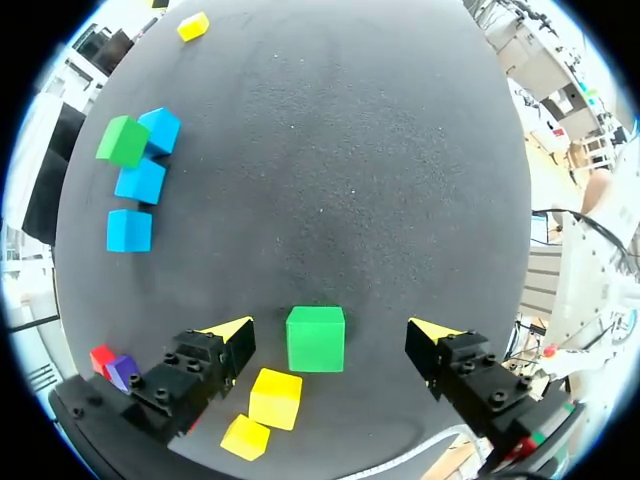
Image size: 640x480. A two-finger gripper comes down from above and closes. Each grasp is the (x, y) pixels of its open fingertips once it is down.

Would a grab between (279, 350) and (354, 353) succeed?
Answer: Yes

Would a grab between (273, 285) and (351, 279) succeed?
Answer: No

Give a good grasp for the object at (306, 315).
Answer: [[275, 331], [358, 332]]

